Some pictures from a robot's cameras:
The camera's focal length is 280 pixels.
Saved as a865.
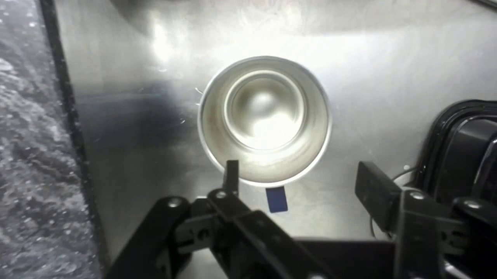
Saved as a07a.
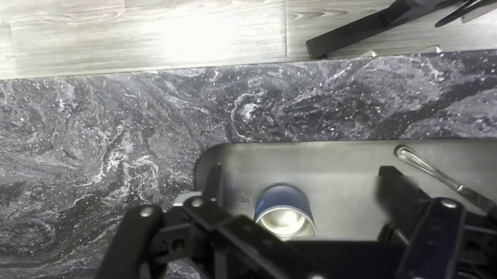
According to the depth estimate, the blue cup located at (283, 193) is 44.0 centimeters from the camera.
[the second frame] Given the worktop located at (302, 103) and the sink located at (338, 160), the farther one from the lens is the sink.
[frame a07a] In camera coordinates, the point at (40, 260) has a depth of 40.4 centimeters.
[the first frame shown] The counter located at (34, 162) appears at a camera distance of 16.4 centimeters.
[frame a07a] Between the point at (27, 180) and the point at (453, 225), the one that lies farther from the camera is the point at (27, 180).
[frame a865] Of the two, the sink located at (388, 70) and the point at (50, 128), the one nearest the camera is the point at (50, 128).
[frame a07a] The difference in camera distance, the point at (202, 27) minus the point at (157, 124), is 71.4 centimeters.
